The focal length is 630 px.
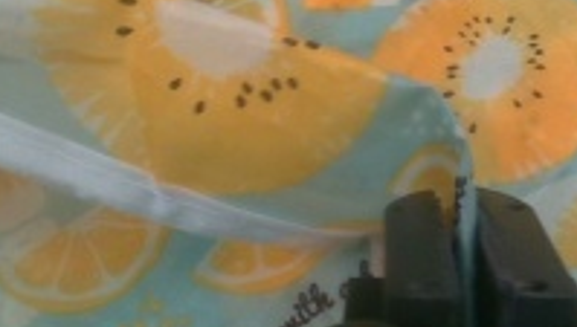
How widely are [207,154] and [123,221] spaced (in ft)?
0.06

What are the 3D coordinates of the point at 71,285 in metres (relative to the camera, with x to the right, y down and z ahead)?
(-0.033, 0.019, 0.103)

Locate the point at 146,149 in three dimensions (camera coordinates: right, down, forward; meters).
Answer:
(-0.022, -0.002, 0.108)

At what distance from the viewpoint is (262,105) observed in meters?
0.10

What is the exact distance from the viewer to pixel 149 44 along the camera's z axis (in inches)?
4.48

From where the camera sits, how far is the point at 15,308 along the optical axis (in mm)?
103

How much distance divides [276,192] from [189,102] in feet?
0.07

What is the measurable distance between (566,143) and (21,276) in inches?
3.84

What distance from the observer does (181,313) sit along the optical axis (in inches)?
3.90

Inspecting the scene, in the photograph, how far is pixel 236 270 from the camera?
9.9cm

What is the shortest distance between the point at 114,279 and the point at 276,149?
3.2 centimetres

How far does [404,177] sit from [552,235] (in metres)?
0.03

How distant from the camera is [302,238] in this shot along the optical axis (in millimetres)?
99

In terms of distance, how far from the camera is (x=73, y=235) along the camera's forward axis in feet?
0.35

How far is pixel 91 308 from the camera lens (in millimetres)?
103

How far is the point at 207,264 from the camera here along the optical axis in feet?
0.33

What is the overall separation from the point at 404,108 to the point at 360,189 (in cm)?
1.5

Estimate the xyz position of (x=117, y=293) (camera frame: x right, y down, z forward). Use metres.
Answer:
(-0.026, 0.020, 0.102)
